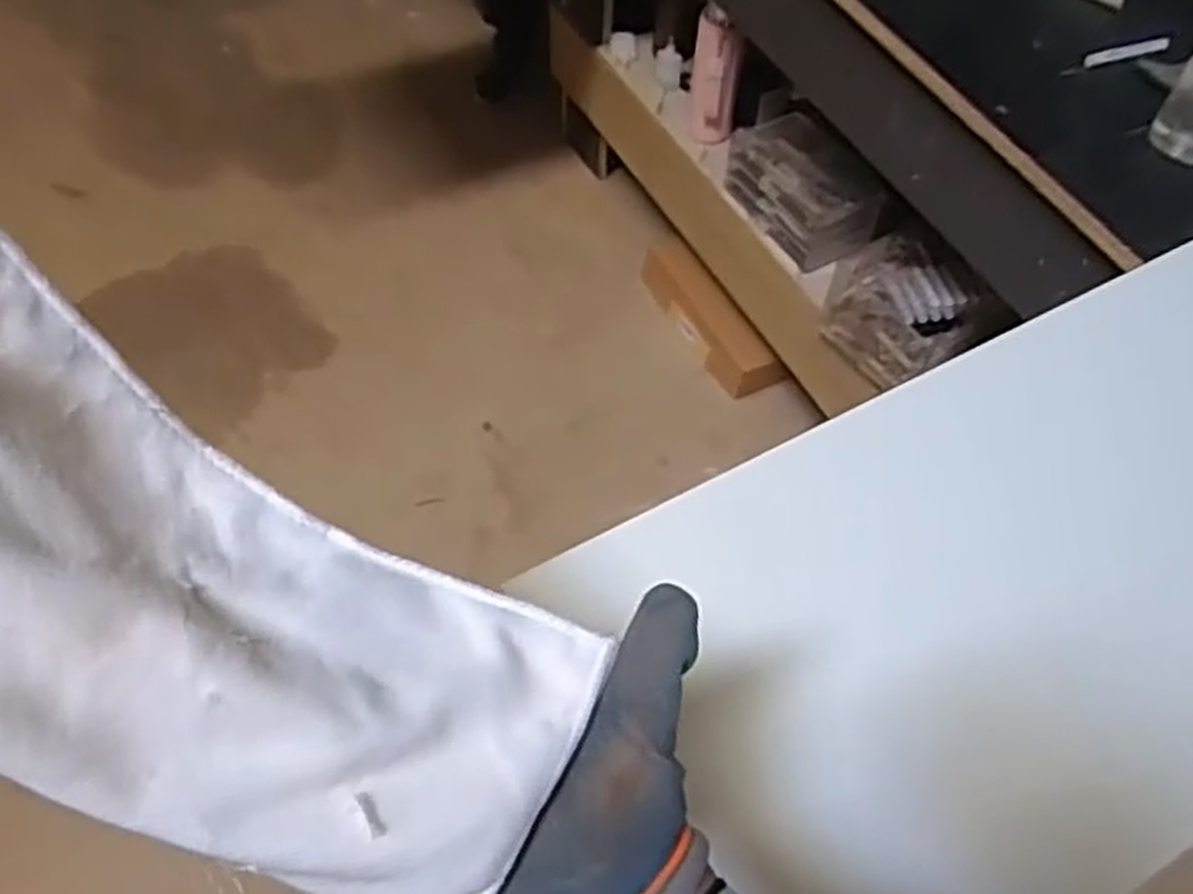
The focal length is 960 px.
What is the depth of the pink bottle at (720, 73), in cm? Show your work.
Edge pixels: (724, 10), (703, 144)
Physical size ≈ 21.2 cm
Size in pixels = √((724 − 703)² + (144 − 10)²) = 136 px
Depth = focal length × physical size ÷ size in pixels = 960 × 21.2 ÷ 136 = 149.6 cm
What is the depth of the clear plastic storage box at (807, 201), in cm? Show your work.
Edge pixels: (736, 130), (858, 251)
Physical size ≈ 26.7 cm
Size in pixels = √((858 − 736)² + (251 − 130)²) = 172 px
Depth = focal length × physical size ÷ size in pixels = 960 × 26.7 ÷ 172 = 149.0 cm
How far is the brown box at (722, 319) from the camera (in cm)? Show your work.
Edge pixels: (652, 246), (763, 390)
Physical size ≈ 33.6 cm
Size in pixels = √((763 − 652)² + (390 − 246)²) = 182 px
Depth = focal length × physical size ÷ size in pixels = 960 × 33.6 ÷ 182 = 177.2 cm
